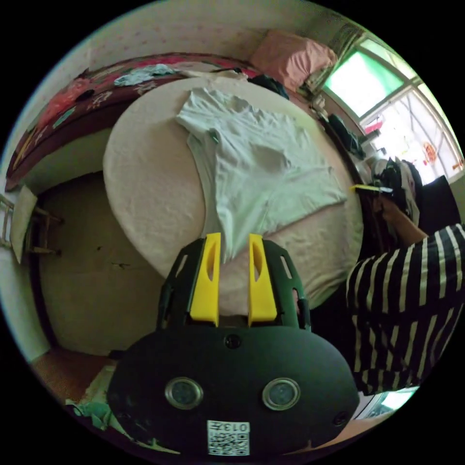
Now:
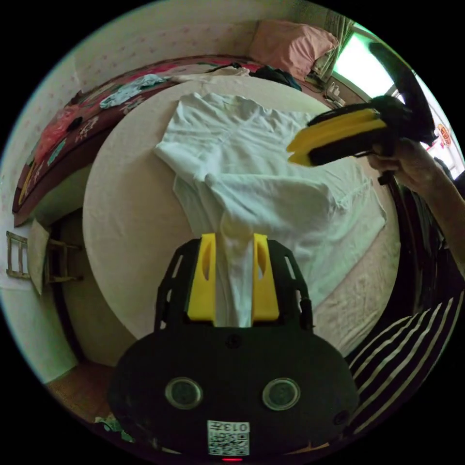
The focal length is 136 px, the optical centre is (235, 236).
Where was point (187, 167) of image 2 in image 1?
[199, 129]
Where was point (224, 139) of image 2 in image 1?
[222, 121]
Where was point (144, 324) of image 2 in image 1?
[145, 226]
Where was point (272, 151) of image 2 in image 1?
[255, 135]
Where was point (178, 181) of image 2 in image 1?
[191, 138]
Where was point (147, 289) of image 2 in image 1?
[156, 198]
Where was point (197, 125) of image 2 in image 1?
[205, 110]
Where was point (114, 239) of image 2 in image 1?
[135, 164]
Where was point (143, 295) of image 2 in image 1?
[151, 202]
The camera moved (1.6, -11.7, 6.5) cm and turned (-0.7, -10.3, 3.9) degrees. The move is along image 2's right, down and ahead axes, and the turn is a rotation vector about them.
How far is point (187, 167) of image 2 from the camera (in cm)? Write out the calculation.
Same point in image 1: (199, 129)
Lens distortion: too large to triangulate
Depth by eye ≈ 15.1 cm
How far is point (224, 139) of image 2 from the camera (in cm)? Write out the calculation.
Same point in image 1: (222, 121)
Lens distortion: too large to triangulate
Depth by eye ≈ 19.3 cm
